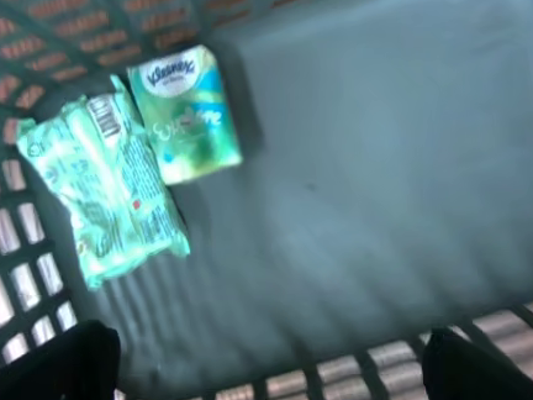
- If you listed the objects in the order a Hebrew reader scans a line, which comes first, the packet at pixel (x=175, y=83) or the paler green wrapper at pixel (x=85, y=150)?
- the packet
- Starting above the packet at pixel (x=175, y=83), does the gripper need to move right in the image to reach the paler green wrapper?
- no
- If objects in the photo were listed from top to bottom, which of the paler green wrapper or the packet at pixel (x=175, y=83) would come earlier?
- the packet
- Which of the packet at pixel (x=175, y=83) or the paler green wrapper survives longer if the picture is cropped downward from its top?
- the paler green wrapper
